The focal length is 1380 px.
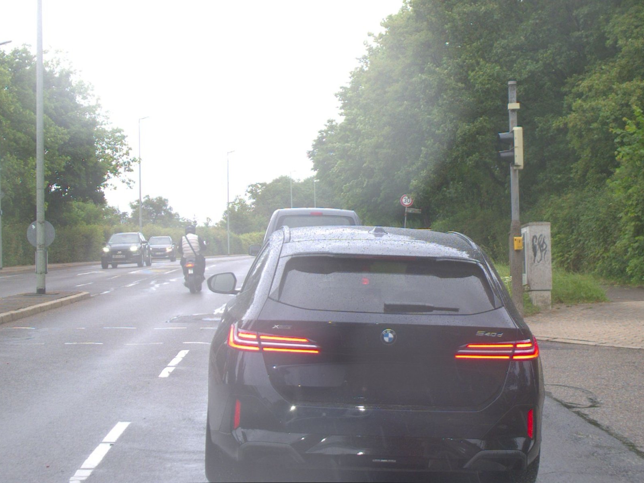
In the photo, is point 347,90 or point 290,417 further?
point 347,90

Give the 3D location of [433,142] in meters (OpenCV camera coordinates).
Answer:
(3.58, -3.17, 44.41)

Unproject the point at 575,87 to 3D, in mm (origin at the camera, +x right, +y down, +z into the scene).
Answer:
(7421, -4481, 40522)

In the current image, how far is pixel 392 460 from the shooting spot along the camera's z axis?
6727 millimetres

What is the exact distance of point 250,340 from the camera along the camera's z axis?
676 cm

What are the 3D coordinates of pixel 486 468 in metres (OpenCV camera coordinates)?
(0.79, 1.09, 6.67)

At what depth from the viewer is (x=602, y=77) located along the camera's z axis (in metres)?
37.5

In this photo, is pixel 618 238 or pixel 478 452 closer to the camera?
pixel 478 452

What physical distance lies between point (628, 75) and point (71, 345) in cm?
2047

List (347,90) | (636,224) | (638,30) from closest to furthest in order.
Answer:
(636,224), (638,30), (347,90)

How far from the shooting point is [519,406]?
6.81 m

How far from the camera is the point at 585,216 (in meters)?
35.2

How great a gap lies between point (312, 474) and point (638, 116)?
2832 cm

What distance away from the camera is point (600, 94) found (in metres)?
33.8

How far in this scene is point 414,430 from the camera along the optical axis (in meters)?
6.67

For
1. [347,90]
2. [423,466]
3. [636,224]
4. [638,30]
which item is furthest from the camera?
[347,90]

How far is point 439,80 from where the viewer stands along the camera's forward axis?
4096 cm

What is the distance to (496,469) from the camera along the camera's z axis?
21.8ft

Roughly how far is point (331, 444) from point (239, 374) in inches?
22.1

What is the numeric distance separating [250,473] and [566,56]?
33.6 metres

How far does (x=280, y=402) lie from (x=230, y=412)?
0.25m

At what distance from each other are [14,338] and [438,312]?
1254cm

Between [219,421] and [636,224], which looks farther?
[636,224]
